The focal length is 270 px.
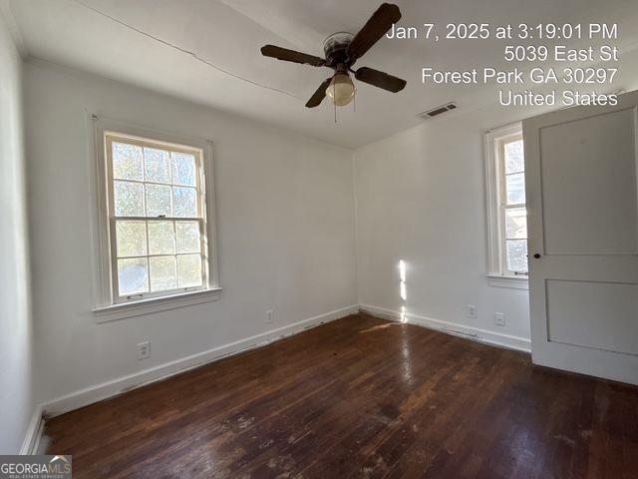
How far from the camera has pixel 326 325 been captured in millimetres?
3662

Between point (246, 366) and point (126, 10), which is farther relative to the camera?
point (246, 366)

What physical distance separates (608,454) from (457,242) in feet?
6.68

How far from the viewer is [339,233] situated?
13.3 feet

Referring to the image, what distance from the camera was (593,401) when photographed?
1.90 m

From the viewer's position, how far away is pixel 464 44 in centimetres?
198

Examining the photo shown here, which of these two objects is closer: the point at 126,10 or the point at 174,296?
the point at 126,10

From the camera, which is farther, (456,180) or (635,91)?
(456,180)

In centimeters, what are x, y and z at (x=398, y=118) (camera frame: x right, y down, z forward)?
(93, -141, 317)

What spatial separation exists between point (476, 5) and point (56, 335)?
357 cm

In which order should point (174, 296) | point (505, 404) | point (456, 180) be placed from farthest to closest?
point (456, 180) → point (174, 296) → point (505, 404)

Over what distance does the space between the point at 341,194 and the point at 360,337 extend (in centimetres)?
205

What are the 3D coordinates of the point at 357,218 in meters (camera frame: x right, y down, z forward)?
(0.60, -0.34, 4.27)

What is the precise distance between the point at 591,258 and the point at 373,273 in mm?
2371

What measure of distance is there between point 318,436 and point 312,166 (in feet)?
9.87

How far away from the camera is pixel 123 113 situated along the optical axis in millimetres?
2270

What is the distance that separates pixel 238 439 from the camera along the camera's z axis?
5.49 ft

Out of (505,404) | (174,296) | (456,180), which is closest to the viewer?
(505,404)

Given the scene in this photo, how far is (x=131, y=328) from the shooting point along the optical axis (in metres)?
2.28

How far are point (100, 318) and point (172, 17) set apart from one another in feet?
7.19

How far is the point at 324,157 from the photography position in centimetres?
387

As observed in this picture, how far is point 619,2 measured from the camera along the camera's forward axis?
5.44 feet

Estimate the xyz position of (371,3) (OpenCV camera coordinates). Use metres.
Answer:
(0.30, -1.37, 1.57)
